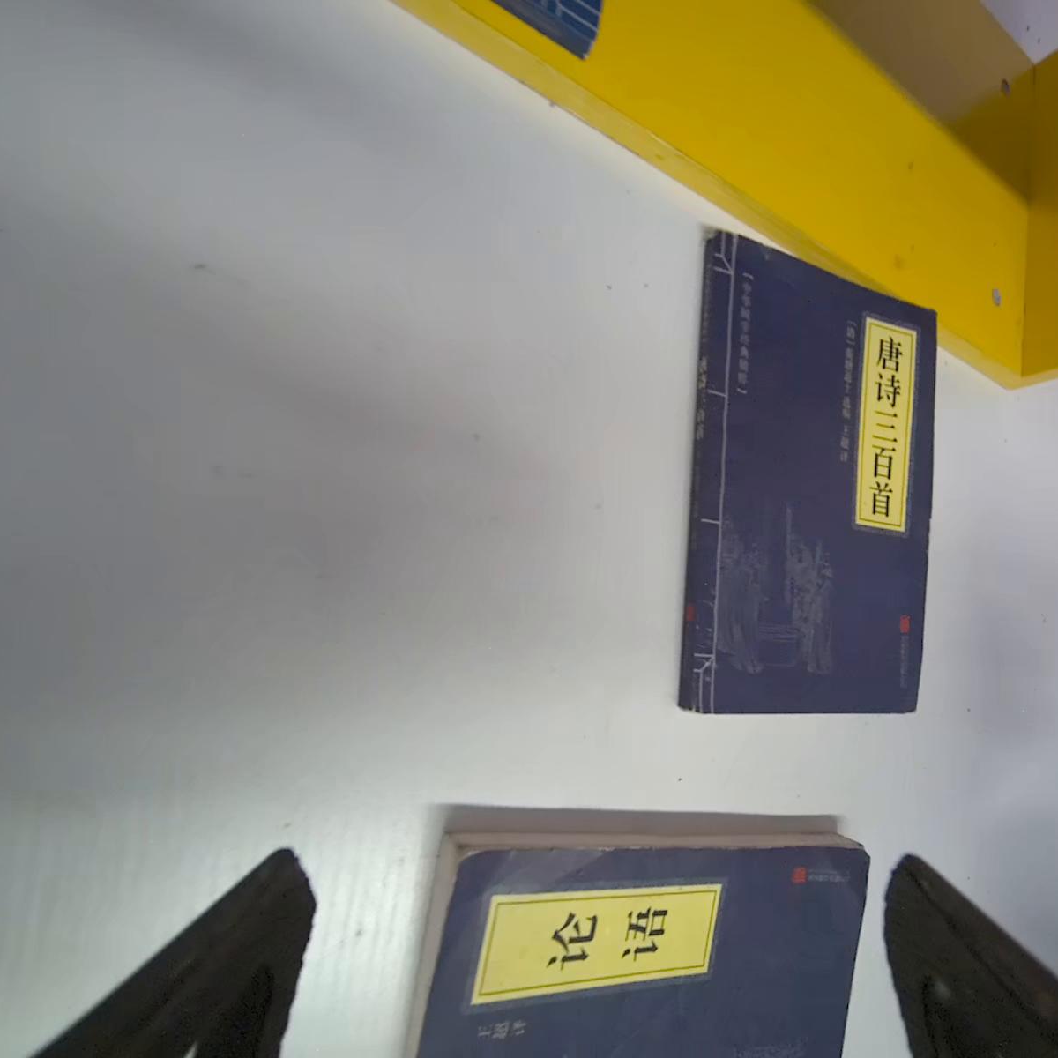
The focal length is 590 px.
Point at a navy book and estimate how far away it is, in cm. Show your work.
Location: (812, 431)
Endpoints: (798, 712), (823, 271)
Span in the image = √((823 - 798)² + (712 - 271)²) = 442 px
True span ≈ 18.7 cm
Distance = focal length × true span / span in the image = 590 × 18.7 / 442 = 25.0 cm
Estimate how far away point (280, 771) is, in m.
0.166
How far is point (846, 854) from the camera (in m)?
0.253
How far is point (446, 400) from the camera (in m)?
0.194
